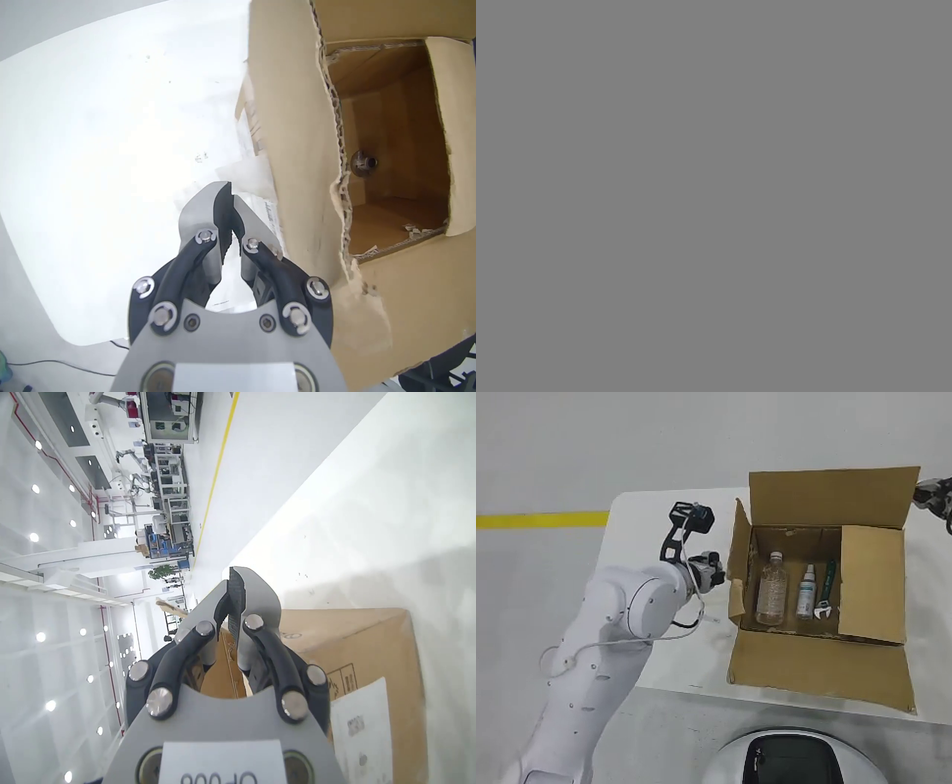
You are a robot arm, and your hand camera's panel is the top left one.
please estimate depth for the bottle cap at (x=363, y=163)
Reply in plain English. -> I'd estimate 333 mm.
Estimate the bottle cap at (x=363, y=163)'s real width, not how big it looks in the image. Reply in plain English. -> It's about 48 mm across.
